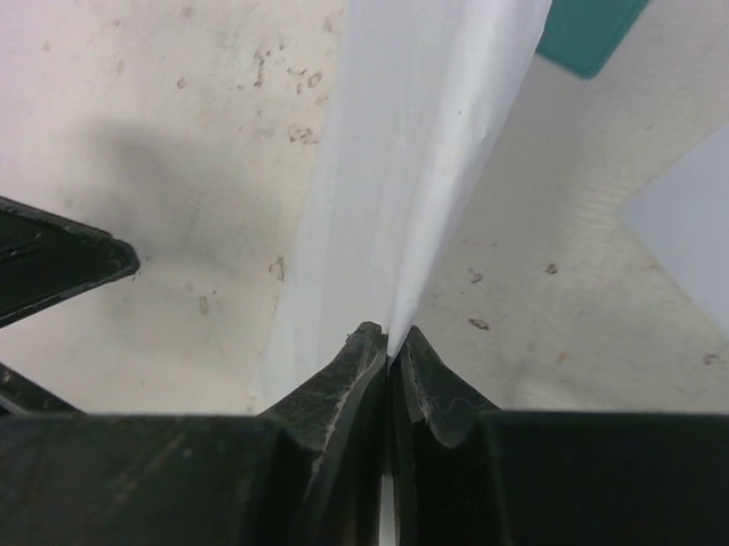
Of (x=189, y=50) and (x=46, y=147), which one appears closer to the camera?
(x=189, y=50)

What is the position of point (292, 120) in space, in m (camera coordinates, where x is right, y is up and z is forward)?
(-0.042, 0.090, 0.292)

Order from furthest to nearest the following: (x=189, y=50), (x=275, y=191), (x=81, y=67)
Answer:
(x=81, y=67) > (x=189, y=50) > (x=275, y=191)

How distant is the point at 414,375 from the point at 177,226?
0.882 feet

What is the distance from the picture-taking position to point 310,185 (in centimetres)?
28.7

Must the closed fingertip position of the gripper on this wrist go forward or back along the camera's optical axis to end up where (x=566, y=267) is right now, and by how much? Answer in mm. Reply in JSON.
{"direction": "forward", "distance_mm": 80}

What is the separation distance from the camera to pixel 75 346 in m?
0.37

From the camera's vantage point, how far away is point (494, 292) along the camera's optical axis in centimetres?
24.3

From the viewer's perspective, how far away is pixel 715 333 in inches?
7.98

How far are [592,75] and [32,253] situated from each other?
25.4 centimetres

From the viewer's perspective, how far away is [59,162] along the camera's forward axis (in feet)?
1.24

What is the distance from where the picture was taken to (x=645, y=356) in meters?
0.21

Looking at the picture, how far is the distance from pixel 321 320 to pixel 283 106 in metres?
0.13

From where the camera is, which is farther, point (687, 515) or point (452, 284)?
point (452, 284)

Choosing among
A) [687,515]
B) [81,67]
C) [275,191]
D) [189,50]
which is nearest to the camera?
[687,515]

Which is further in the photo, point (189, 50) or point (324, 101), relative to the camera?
point (189, 50)

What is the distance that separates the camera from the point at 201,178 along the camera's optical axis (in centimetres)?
32.0

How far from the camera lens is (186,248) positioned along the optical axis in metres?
0.33

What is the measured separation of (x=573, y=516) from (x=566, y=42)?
250mm

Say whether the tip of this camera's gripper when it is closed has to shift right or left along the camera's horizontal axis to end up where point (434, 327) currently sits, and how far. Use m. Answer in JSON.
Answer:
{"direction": "right", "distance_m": 0.030}

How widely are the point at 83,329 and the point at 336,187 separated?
222 mm

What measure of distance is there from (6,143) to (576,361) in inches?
17.45

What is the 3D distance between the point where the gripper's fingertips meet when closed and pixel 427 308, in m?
0.11

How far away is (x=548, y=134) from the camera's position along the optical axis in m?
0.23

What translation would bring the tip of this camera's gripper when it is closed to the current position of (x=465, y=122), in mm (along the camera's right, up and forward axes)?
(32, 76, 38)

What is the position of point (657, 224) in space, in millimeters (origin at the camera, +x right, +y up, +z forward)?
(132, 22, 212)

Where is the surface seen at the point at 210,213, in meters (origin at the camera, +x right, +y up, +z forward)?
(-0.096, 0.038, 0.317)
